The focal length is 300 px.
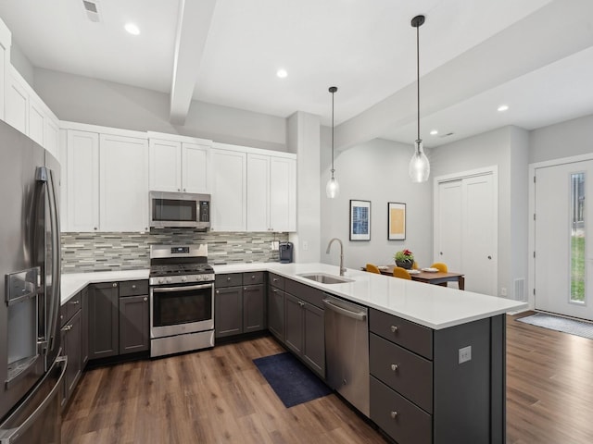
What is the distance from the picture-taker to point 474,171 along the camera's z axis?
5.52 m

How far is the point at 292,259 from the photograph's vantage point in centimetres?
452

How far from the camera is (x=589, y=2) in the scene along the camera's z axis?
2.07 meters

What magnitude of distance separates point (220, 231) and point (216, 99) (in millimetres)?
1803

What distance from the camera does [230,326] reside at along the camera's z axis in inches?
143

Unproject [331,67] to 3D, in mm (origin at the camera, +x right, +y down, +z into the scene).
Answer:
(378, -1680, 3287)

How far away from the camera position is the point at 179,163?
12.1 feet

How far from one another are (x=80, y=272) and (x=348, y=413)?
321cm

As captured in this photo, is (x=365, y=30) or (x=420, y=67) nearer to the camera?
(x=365, y=30)

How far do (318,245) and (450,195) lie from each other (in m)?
3.23

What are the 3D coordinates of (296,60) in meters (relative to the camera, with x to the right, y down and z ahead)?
(0.00, -1.69, 3.15)

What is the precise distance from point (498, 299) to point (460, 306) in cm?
41

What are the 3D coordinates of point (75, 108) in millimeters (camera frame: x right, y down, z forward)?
(-2537, -1303, 3465)

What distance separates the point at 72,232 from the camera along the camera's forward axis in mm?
3361

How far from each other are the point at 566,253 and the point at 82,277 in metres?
6.68

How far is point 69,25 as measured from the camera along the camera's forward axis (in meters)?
2.62

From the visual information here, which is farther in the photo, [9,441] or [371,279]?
[371,279]

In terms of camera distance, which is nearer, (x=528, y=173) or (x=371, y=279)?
(x=371, y=279)

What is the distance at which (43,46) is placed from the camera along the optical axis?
9.58 feet

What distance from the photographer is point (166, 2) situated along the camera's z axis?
2.33m

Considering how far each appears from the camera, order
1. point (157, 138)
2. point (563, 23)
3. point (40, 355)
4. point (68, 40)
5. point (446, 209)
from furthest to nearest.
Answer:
point (446, 209)
point (157, 138)
point (68, 40)
point (563, 23)
point (40, 355)

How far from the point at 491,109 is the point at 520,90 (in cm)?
61

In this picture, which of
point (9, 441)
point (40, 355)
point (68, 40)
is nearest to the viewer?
point (9, 441)
